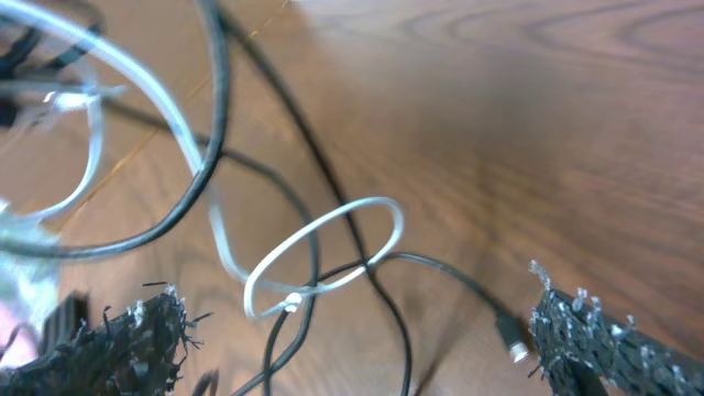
[INFO] the small plug at pixel column 507, row 322 left or right of hand: right
[INFO] the small plug at pixel column 507, row 322 along-axis offset from fingertips (centimeters): 10.8
